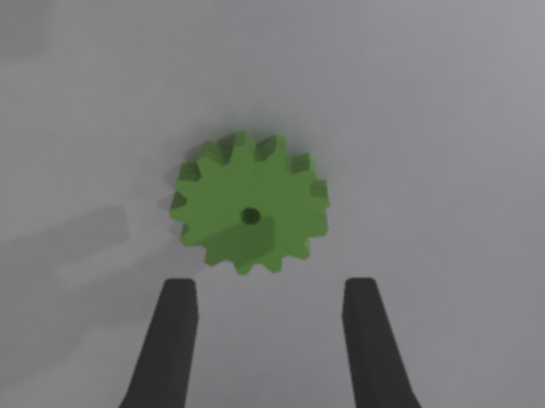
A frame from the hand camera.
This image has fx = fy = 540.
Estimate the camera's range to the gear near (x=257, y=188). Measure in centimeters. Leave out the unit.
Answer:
16.4
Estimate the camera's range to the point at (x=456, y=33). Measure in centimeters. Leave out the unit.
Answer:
14.4
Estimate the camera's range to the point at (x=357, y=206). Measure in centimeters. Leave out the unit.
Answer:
17.9
